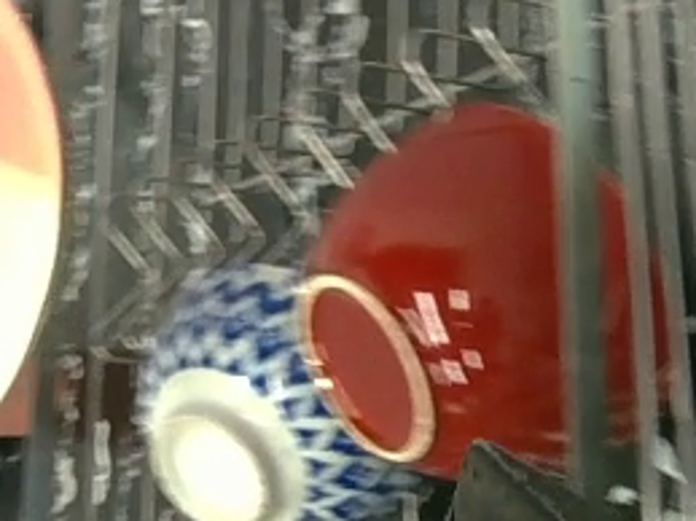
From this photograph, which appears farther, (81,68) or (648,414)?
(81,68)

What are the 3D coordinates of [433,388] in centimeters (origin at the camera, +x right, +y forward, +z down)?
(2.2, 28.5, 3.4)

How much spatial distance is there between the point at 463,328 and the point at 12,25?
15.8 cm

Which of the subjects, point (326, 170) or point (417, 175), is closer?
point (417, 175)

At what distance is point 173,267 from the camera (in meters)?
0.620

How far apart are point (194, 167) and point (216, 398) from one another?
279 millimetres

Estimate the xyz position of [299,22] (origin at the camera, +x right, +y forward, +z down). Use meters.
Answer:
(-0.027, 0.561, -0.124)

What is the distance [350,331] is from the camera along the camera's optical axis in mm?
301

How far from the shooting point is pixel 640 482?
0.357 m

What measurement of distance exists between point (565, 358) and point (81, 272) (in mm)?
511

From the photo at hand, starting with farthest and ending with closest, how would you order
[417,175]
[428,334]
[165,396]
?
[165,396], [417,175], [428,334]

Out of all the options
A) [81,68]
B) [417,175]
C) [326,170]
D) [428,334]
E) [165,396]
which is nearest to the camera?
[428,334]

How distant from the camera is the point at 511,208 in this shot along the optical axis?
0.292m

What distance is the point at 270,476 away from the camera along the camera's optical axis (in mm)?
359

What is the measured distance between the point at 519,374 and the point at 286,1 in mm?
346

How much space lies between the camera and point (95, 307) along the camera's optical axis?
0.687 meters

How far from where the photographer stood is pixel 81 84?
2.502 ft

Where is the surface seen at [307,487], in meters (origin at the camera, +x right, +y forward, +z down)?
(-0.014, 0.362, 0.079)

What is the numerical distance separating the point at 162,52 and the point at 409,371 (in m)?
0.442

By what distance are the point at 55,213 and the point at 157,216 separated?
350 millimetres

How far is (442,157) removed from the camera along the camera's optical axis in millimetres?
310

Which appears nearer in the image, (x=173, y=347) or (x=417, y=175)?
(x=417, y=175)

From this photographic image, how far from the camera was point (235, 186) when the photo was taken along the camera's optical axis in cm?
58.1
